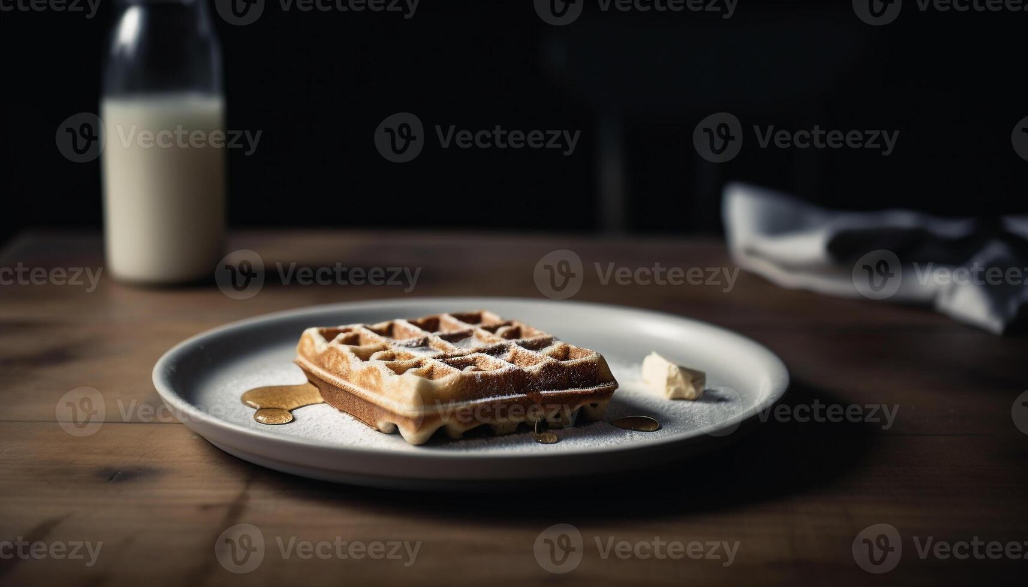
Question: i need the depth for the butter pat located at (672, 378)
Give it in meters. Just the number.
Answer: 0.585

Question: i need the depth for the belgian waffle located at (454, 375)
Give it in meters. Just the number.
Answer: 0.538

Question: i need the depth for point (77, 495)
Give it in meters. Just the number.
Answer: 0.496

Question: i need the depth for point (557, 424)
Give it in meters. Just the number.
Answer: 0.551

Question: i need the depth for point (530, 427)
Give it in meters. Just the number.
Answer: 0.546

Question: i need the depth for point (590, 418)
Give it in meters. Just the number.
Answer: 0.561

